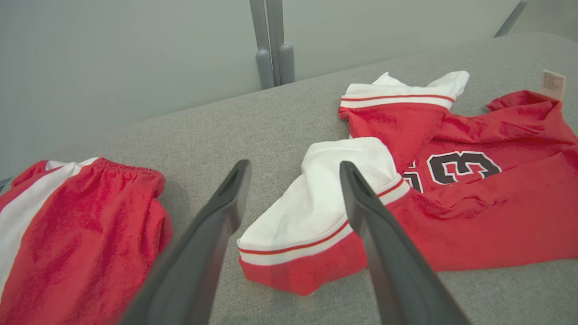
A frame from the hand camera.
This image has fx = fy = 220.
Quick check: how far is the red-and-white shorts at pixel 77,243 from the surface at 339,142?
23.7 centimetres

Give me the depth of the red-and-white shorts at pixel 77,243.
16.4 centimetres

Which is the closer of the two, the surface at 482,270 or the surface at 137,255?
The surface at 137,255

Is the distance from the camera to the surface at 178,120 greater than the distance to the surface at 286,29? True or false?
False

